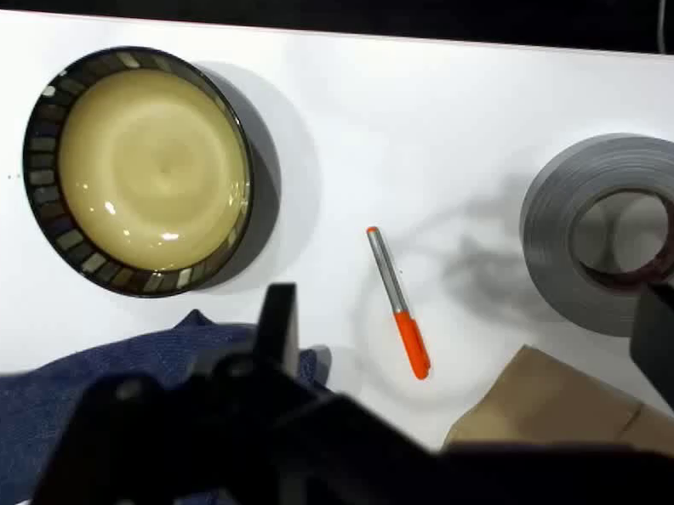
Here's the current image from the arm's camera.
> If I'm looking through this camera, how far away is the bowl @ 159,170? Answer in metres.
0.539 metres.
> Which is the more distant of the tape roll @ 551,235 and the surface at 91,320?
The surface at 91,320.
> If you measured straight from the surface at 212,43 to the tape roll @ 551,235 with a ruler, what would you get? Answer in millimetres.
313 millimetres.
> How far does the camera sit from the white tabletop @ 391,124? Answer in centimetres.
50.9 centimetres.
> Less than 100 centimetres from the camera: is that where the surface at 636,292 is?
Yes.
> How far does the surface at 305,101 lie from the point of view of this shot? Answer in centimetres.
51.7 centimetres.
